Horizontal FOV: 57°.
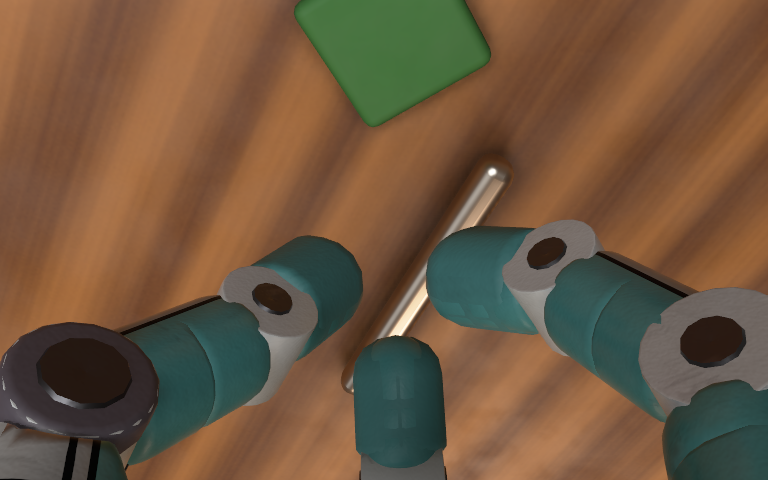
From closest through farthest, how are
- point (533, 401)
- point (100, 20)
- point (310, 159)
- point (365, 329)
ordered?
point (100, 20) → point (310, 159) → point (365, 329) → point (533, 401)

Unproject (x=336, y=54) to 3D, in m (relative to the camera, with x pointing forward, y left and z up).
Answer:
(0.266, 0.018, 0.069)

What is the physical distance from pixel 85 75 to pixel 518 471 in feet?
1.013

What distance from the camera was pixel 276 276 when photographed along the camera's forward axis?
0.098 meters

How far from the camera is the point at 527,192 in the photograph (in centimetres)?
31.2

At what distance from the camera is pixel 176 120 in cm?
29.0

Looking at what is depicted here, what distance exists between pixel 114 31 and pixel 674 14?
21.3 cm

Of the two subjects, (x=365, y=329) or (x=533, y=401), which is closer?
(x=365, y=329)

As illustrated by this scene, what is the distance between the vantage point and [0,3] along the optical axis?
0.864 ft

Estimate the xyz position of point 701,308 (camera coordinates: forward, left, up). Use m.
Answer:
(0.073, -0.033, -0.007)

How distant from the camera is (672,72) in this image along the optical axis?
28.3cm

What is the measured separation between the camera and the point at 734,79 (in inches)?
11.24

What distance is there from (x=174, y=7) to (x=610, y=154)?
7.30 inches

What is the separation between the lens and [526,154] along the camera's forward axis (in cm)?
30.2

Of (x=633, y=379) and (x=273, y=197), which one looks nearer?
(x=633, y=379)

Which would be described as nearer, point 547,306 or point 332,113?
point 547,306

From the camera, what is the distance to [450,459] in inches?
15.95

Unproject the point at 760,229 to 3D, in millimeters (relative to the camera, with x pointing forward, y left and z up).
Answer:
(325, -172, 5)

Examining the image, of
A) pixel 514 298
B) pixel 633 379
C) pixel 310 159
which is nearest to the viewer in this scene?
pixel 633 379

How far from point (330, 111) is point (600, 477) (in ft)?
0.898

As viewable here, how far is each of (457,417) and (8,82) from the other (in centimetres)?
26.8

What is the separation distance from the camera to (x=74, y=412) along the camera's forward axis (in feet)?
0.216

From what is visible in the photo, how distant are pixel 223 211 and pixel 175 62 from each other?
0.068 metres
